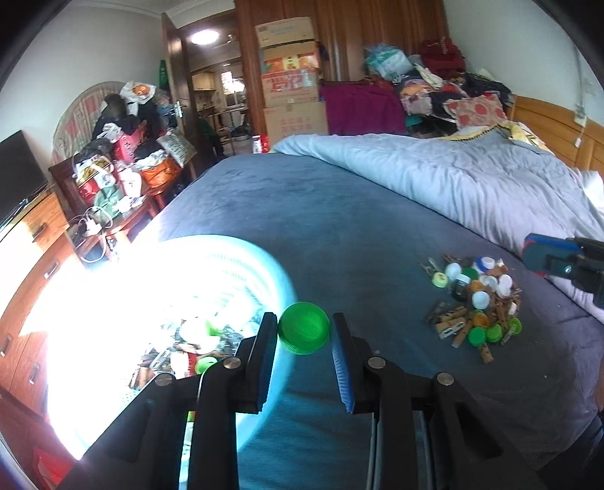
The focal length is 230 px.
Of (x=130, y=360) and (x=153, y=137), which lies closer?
(x=130, y=360)

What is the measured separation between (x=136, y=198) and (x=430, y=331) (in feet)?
5.39

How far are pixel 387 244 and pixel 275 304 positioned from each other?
1.082 ft

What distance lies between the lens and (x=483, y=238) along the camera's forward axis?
0.47 m

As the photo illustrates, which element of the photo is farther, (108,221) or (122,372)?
(108,221)

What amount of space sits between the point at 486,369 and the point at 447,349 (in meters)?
0.08

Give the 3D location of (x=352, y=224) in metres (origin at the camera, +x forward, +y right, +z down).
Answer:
(0.546, 0.121, -0.083)

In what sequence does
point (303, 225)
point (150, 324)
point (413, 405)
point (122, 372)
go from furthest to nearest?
point (303, 225) > point (150, 324) > point (122, 372) > point (413, 405)

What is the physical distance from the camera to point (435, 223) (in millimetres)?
534

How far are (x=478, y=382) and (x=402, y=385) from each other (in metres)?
0.29

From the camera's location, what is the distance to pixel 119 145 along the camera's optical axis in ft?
3.48

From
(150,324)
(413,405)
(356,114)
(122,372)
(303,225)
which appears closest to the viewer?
(413,405)

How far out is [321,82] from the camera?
1407 mm

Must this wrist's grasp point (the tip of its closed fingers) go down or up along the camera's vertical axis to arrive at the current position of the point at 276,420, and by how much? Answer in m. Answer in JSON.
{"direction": "down", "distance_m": 0.148}

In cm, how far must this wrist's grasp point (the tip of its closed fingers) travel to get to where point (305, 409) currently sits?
16.6

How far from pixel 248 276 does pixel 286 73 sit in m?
1.66

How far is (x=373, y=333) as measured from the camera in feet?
1.01

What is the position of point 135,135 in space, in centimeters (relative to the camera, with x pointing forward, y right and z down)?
(114.7, -119.2, -87.6)

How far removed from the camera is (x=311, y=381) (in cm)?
25.5

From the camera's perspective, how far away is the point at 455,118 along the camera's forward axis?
39.75 inches

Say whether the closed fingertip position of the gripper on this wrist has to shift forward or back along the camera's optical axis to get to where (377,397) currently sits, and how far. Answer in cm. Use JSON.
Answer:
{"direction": "back", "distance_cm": 6.6}

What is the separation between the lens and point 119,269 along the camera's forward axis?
302 millimetres

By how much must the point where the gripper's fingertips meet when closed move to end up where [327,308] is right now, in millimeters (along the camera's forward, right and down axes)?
(220, 38, 43)

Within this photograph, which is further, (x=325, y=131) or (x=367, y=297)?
(x=325, y=131)

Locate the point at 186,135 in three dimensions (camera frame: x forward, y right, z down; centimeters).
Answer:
(173.9, -108.9, -115.8)

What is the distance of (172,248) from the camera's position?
1.102 feet

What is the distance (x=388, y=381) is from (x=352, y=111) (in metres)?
1.68
